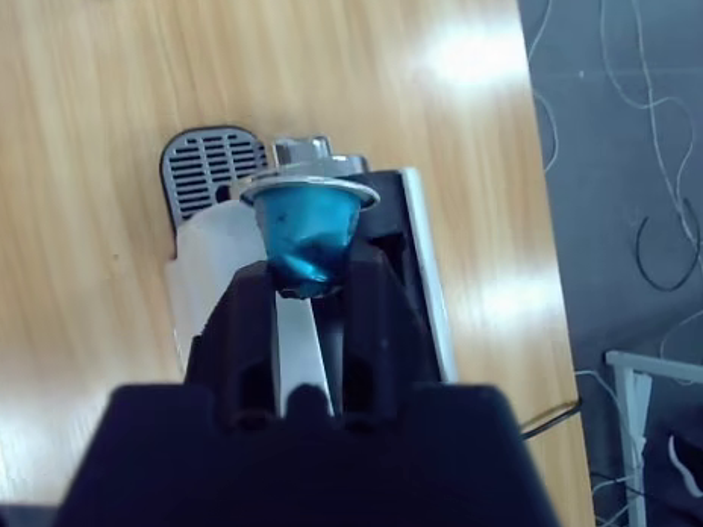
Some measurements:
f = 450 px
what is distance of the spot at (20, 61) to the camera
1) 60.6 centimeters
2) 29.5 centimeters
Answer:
2) 29.5 centimeters
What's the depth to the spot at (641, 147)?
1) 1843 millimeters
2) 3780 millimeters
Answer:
1) 1843 millimeters
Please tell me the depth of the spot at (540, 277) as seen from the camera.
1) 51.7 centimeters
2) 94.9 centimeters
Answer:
1) 51.7 centimeters
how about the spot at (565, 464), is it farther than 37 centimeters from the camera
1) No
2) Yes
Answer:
2) Yes
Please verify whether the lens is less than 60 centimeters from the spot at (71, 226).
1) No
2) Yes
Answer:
2) Yes
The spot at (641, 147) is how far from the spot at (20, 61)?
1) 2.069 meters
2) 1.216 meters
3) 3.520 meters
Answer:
1) 2.069 meters
